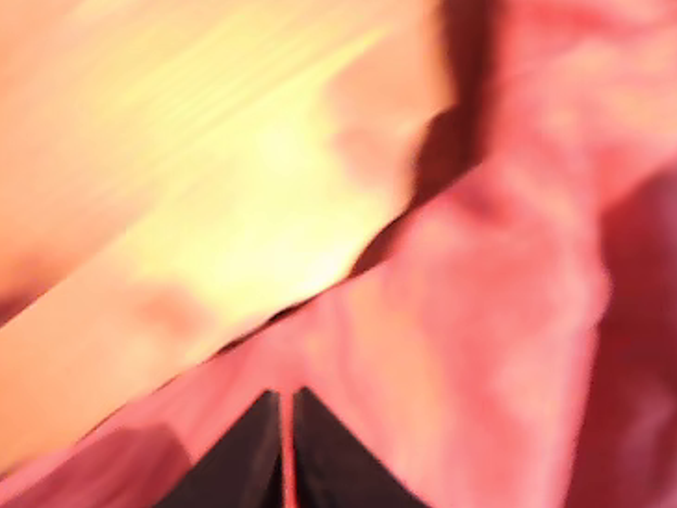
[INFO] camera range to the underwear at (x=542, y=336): 20.9 centimeters
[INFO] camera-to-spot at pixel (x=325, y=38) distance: 22.5 centimeters
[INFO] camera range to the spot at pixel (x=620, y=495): 21.6 centimeters
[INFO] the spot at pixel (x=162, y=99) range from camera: 21.1 centimeters
